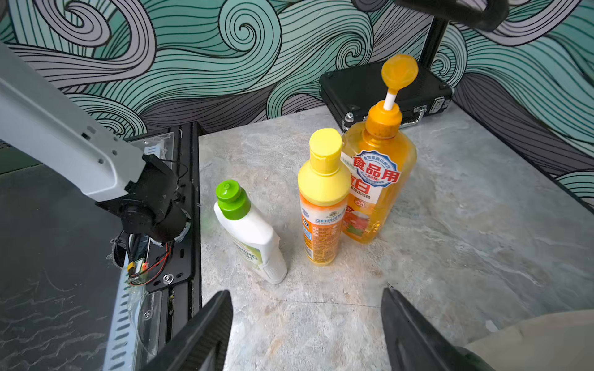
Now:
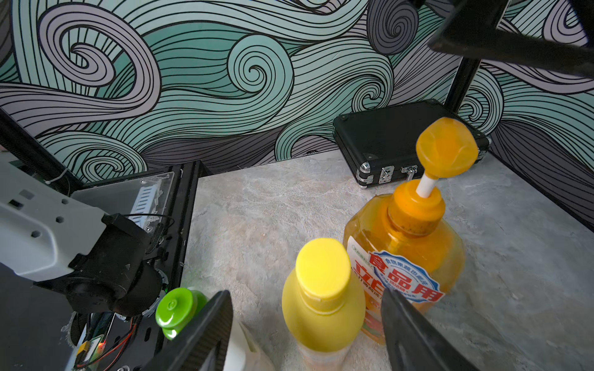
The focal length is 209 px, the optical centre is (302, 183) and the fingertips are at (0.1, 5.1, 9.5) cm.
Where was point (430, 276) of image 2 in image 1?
[391, 160]
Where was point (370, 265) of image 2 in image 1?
[354, 167]
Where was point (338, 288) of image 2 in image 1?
[335, 150]
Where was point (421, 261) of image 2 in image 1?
[386, 154]
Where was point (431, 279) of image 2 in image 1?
[392, 162]
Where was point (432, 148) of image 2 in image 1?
[391, 71]
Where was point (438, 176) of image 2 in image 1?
[395, 89]
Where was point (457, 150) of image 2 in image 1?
[406, 71]
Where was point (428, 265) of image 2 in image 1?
[391, 157]
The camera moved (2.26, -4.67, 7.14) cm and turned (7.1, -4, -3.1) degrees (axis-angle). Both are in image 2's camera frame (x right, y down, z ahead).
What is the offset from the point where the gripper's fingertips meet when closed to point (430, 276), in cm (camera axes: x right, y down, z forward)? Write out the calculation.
Match in image 1: (391, 160)
Lens distortion: small, but non-square pixels can throw off triangulation
Depth ≈ 14.1 cm
Right of the camera ≈ 8.6 cm
Down from the camera ≈ 5.9 cm
Offset = (right, down, depth) - fingertips = (8.6, 5.9, 14.1) - (0.1, 5.1, 9.5) = (8.5, 0.8, 4.6) cm
Is that point where the fingertips would close? no
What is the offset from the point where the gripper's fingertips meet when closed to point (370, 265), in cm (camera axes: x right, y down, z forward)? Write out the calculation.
Match in image 1: (354, 167)
Lens distortion: small, but non-square pixels can throw off triangulation
Depth ≈ 17.4 cm
Right of the camera ≈ 5.7 cm
Down from the camera ≈ 6.3 cm
Offset = (right, down, depth) - fingertips = (5.7, 6.3, 17.4) - (0.1, 5.1, 9.5) = (5.6, 1.2, 7.9) cm
Is that point where the fingertips would close? no
